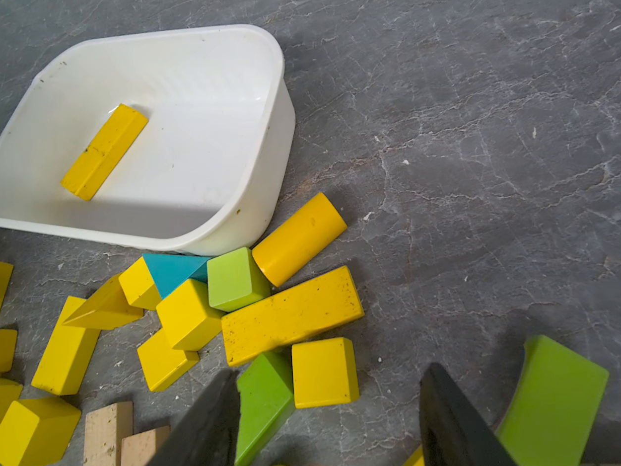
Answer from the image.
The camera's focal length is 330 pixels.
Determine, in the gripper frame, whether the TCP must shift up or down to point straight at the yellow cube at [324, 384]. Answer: Down.
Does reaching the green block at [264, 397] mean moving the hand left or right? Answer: Left.
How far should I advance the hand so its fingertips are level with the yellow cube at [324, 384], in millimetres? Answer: 55 millimetres.
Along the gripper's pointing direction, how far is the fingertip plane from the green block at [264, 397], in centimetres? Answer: 5.6 centimetres.
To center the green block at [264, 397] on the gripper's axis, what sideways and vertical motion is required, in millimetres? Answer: Left by 34 millimetres and down by 81 millimetres.
